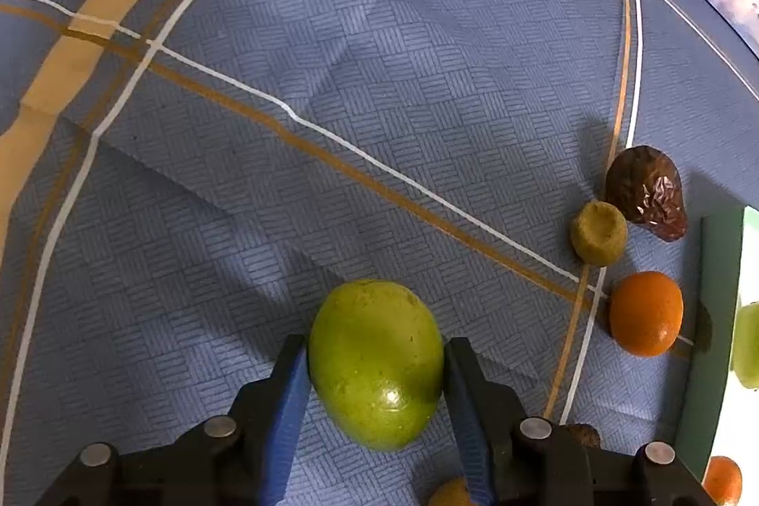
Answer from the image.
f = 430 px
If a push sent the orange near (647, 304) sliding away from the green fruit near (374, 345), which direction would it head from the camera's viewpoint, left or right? right
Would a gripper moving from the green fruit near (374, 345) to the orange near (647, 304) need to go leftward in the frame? no
